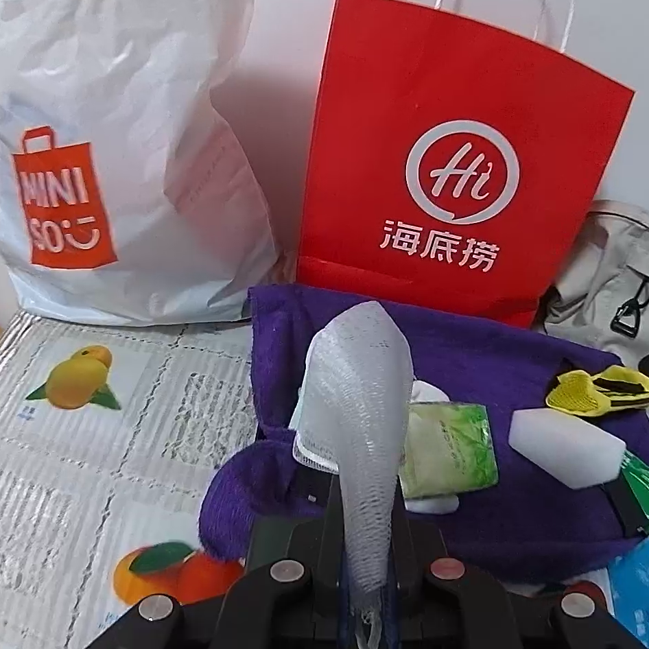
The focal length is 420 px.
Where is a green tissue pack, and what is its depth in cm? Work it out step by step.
Position in the image: (449, 453)
Endpoints: (439, 402), (451, 493)
Apparent size = √((451 - 439)² + (493 - 402)²) = 92 px
True size ≈ 5.7 cm
Depth = focal length · true size / apparent size = 420 · 5.7 / 92 = 26.0 cm
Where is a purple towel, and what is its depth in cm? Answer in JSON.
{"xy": [541, 508], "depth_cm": 28.2}
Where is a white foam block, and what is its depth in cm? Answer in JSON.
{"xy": [565, 450], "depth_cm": 26.7}
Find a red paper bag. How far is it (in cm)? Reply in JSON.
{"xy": [459, 179], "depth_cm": 28.0}
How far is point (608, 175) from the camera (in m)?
0.379
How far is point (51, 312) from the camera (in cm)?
29.2
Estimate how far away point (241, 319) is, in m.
0.338
